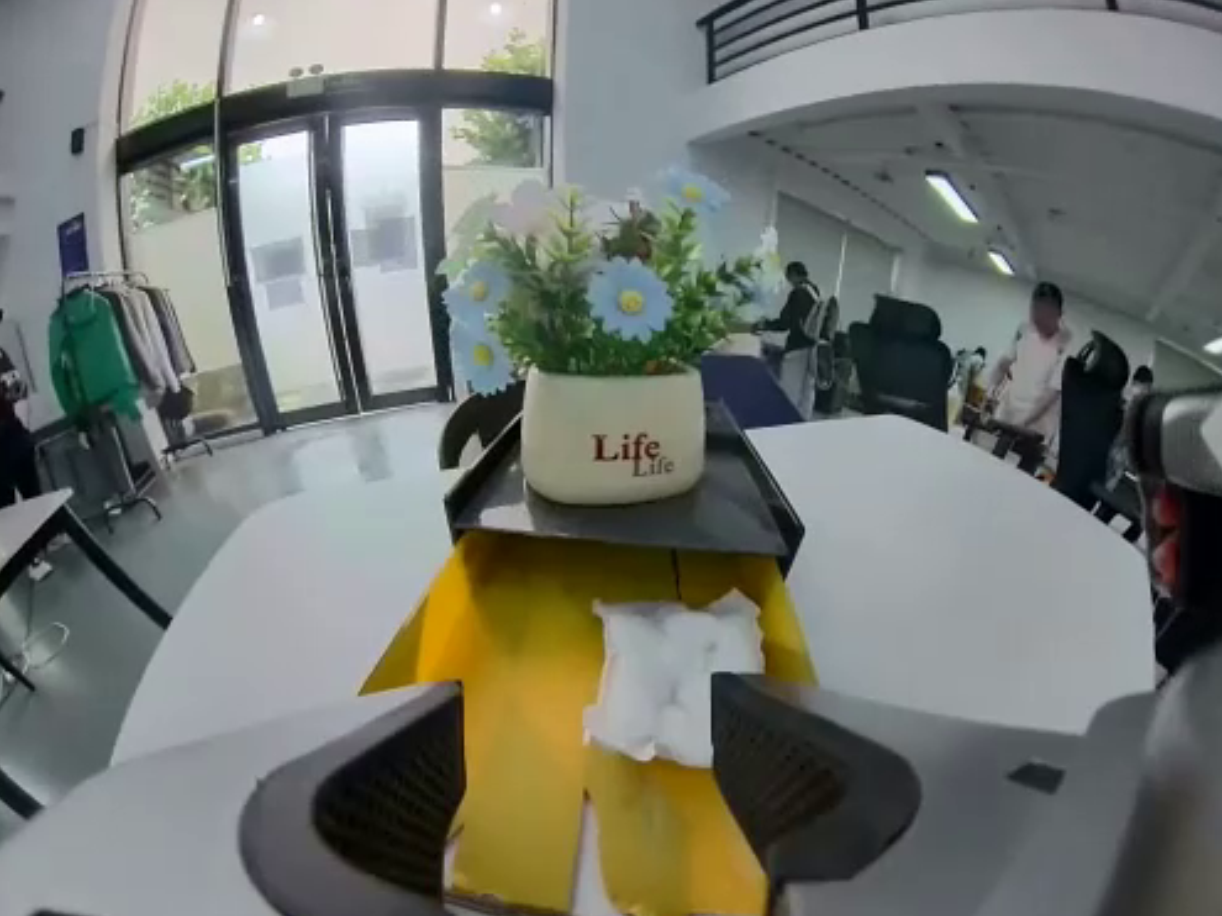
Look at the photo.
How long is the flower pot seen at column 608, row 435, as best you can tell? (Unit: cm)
close to 11.2 centimeters
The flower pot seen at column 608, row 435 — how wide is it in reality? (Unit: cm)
7.4 centimeters
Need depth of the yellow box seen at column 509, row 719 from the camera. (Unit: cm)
The yellow box seen at column 509, row 719 sits about 17.0 centimeters away.
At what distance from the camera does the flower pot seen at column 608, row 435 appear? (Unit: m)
Somewhere near 0.202 meters.
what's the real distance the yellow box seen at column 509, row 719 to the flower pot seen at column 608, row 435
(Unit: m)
Just about 0.159 meters.
